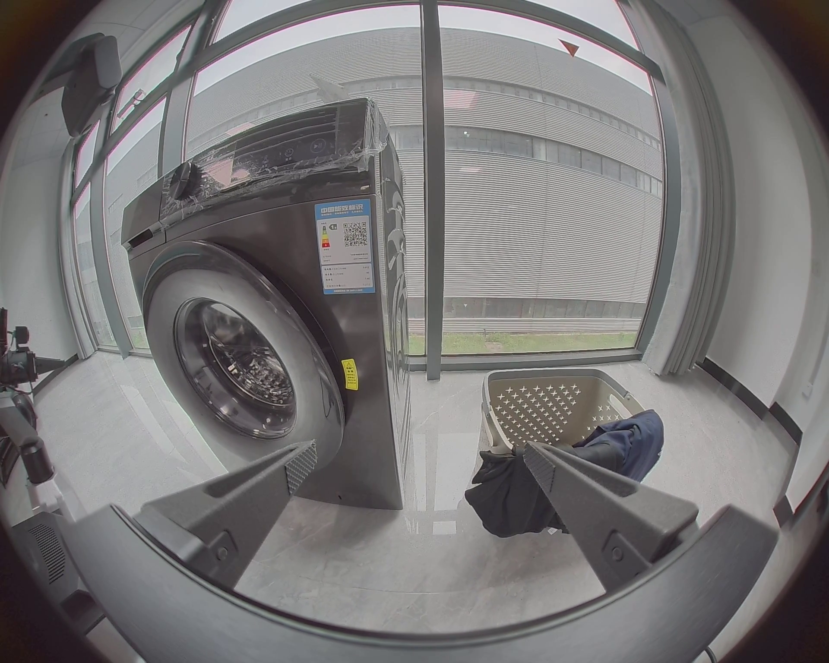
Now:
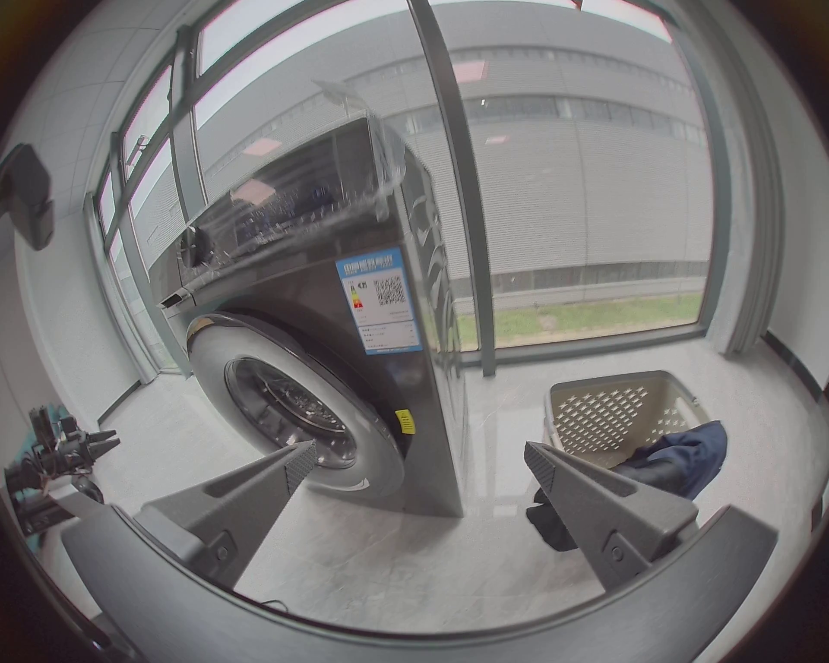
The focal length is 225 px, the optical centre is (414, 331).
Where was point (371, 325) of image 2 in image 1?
[333, 264]
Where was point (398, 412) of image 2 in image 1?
[344, 362]
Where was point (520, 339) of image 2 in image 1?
[466, 352]
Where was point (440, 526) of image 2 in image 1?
[377, 519]
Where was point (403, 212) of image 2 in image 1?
[377, 176]
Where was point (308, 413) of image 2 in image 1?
[248, 382]
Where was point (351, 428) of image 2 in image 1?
[294, 377]
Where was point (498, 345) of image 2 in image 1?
[444, 352]
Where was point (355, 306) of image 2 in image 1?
[323, 245]
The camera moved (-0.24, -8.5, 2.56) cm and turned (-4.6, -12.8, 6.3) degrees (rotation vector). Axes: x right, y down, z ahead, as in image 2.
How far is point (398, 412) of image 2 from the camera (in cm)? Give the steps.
Match in image 1: (344, 362)
Lens distortion: small
Corrected for the turn = (344, 362) rotated by (4.6, 12.8, -6.3) degrees = (399, 347)
Disparity in y = 347 - 412 = -65 px
Pixels from centre = 347 - 331 = 16 px
Depth = (focal length * move down - pixels from centre * move ahead) / disparity = (225 * (-8.5) - 16 * 2.56) / (-65) = (-1912.5 - 40.96) / (-65) = -1953.46 / (-65) = 30.1 cm
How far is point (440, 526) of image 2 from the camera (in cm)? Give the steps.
Match in image 1: (377, 519)
Lens distortion: too large to triangulate
Depth ~ 51.0 cm
